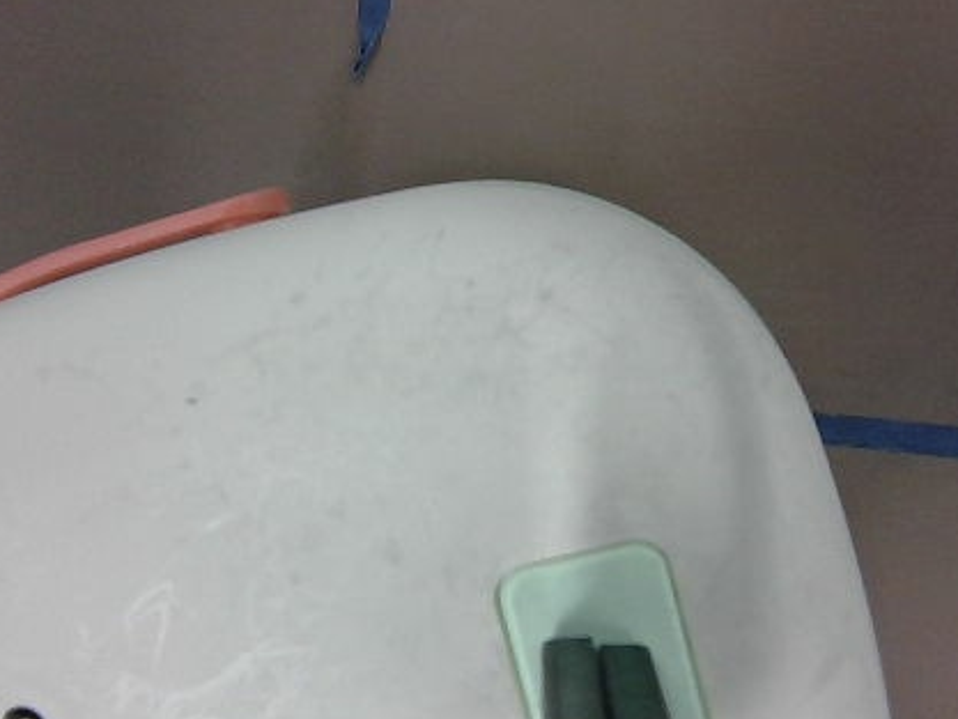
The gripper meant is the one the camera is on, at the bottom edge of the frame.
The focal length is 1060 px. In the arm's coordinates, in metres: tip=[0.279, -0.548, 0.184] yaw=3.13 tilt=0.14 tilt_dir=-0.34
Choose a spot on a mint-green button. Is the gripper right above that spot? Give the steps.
Mint-green button: at (573, 602)
Where the gripper would land: (633, 473)
Error right in the picture ≈ -0.003 m
Error up in the picture ≈ 0.017 m (measured in the arm's xy plane; from this camera angle, the point appears below the landing spot)
Picture right, in the arm's axes = (cos(yaw), sin(yaw)) = (cos(3.13), sin(3.13)) = (-1.000, 0.012)
Picture up, in the arm's axes = (-sin(yaw), cos(yaw)) = (-0.012, -1.000)
Move = error right · picture right + error up · picture up = -0.003 · (-1.000, 0.012) + 0.017 · (-0.012, -1.000) = (0.003, -0.017) m
Goal = tip + move = (0.279, -0.548) + (0.003, -0.017) = (0.282, -0.565) m
Distance to move = √(0.003² + (-0.017)²) = 0.017 m
Lined up (within 0.02 m)? 0.017 < 0.02, so yes
